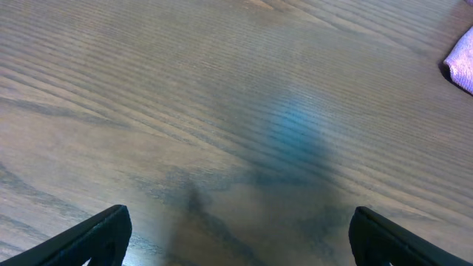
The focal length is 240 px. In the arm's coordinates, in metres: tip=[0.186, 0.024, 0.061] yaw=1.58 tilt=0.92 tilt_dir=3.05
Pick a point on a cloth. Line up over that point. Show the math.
Cloth: at (459, 61)
Spot straight below the gripper: (221, 232)
Error right in the image ≈ 0.237 m
Error up in the image ≈ 0.164 m
Image right, in the arm's axes = (cos(yaw), sin(yaw)) = (cos(1.58), sin(1.58)) = (-0.009, 1.000)
Image up, in the arm's axes = (-sin(yaw), cos(yaw)) = (-1.000, -0.009)
Move = error right × image right + error up × image up = 0.237 × (-0.009, 1.000) + 0.164 × (-1.000, -0.009) = (-0.166, 0.236) m
New position = tip + move = (0.186, 0.024) + (-0.166, 0.236) = (0.020, 0.260) m
Length of the move = √((-0.166)² + 0.236²) = 0.289 m
Lined up before moving (within 0.02 m)? 0.289 ≥ 0.02, so no
